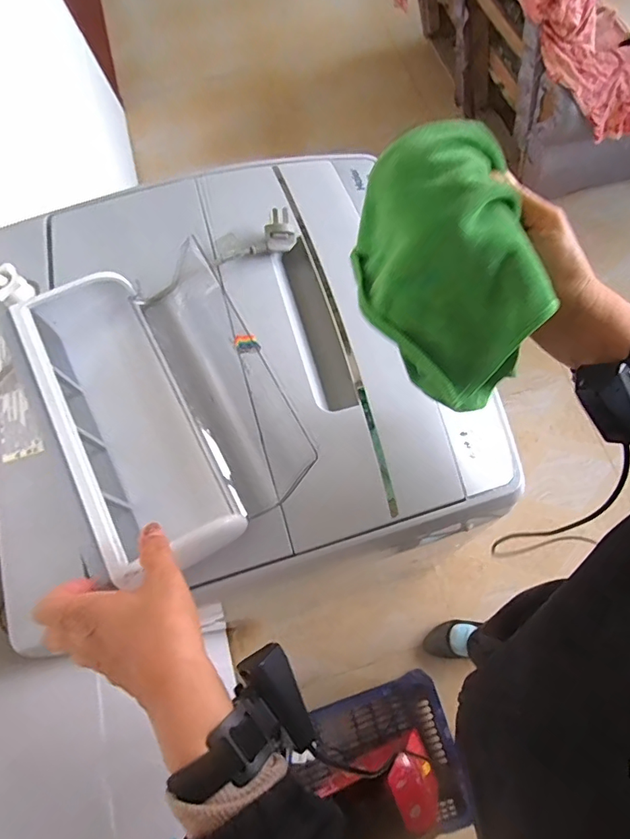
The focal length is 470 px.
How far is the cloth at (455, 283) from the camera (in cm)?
34.0
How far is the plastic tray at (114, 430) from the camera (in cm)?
45.0
